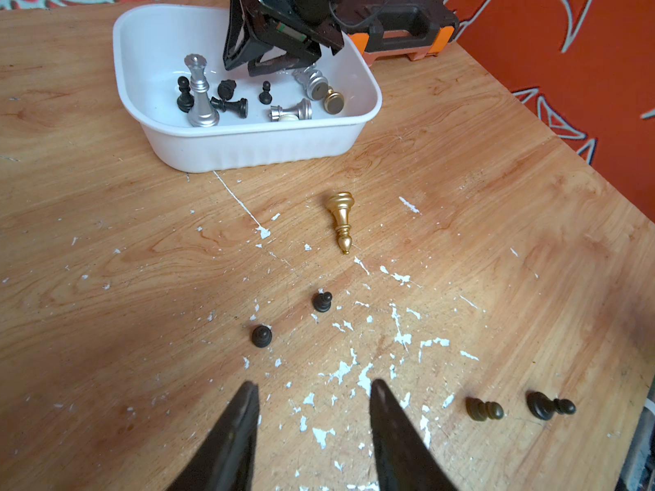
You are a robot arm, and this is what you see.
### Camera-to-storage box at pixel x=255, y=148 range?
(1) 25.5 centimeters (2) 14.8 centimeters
(1) 25.5 centimeters

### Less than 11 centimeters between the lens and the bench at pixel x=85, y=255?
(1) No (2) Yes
(1) No

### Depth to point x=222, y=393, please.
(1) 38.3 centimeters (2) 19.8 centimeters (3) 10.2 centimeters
(2) 19.8 centimeters

